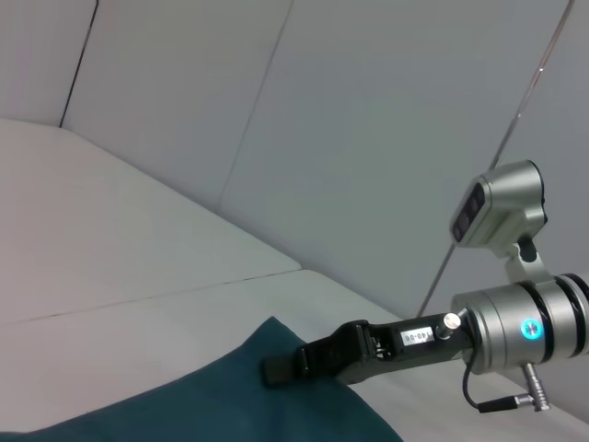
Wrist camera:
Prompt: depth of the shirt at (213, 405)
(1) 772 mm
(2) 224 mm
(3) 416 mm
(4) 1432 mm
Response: 3

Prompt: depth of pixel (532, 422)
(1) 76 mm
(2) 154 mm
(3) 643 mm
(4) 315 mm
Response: 3

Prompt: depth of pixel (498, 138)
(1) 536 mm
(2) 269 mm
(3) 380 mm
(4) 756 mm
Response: 4

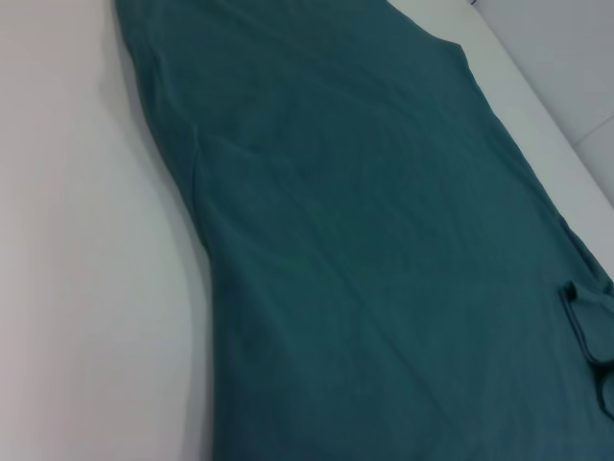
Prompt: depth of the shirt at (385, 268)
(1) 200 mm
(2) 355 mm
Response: 2

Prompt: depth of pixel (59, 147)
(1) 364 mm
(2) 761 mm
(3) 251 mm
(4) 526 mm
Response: 3

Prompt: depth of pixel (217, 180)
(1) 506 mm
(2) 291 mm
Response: 2

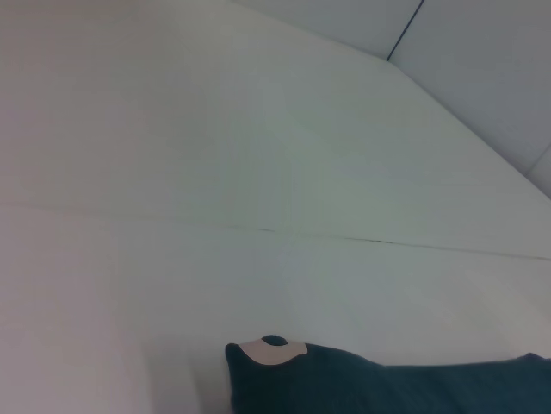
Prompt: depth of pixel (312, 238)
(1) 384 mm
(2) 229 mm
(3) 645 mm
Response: 1

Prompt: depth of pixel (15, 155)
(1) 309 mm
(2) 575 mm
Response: 1

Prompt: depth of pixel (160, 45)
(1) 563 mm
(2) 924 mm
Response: 1

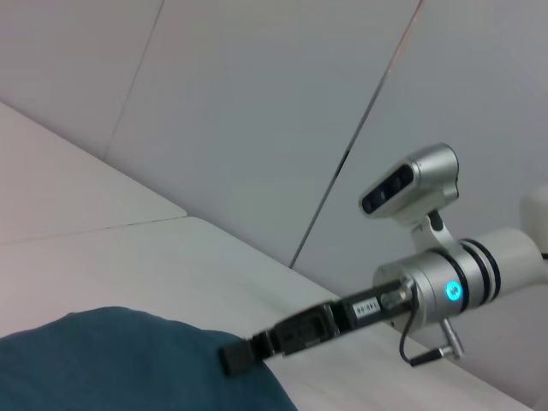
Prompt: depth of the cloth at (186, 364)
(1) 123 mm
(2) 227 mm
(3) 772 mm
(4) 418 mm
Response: 4

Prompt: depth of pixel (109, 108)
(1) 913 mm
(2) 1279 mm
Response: 1

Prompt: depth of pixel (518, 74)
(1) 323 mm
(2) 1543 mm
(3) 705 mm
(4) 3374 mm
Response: 3

